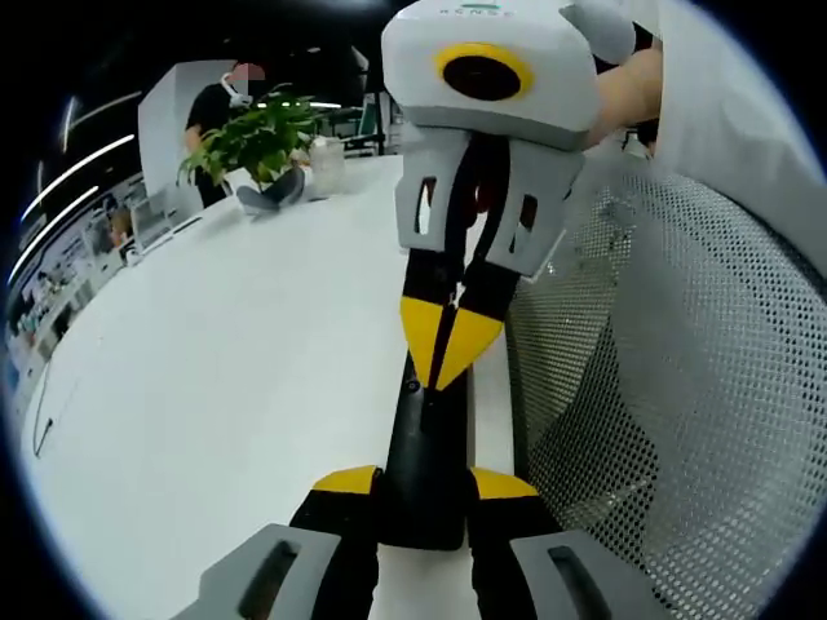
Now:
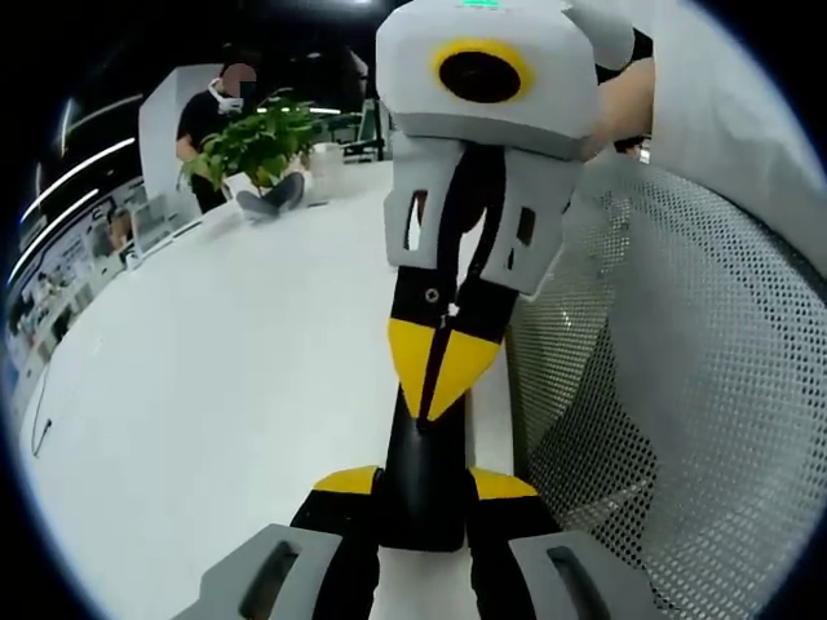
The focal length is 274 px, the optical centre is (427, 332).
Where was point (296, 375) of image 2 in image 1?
[296, 373]
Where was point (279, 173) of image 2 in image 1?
[280, 168]
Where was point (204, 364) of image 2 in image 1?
[204, 362]
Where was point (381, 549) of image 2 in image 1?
[381, 548]
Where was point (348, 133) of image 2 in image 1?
[348, 128]
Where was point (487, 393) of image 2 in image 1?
[489, 391]
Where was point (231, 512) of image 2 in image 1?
[232, 511]
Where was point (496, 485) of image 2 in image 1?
[497, 484]
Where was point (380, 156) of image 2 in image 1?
[381, 151]
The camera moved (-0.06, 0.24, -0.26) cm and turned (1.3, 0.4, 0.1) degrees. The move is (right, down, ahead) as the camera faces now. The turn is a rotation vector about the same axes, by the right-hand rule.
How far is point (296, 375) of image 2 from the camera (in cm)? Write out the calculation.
Same point in image 1: (296, 373)
Lens distortion: too large to triangulate
Estimated depth ≈ 17.8 cm
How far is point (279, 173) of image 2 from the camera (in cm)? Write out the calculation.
Same point in image 1: (280, 168)
Lens distortion: too large to triangulate
Estimated depth ≈ 49.4 cm
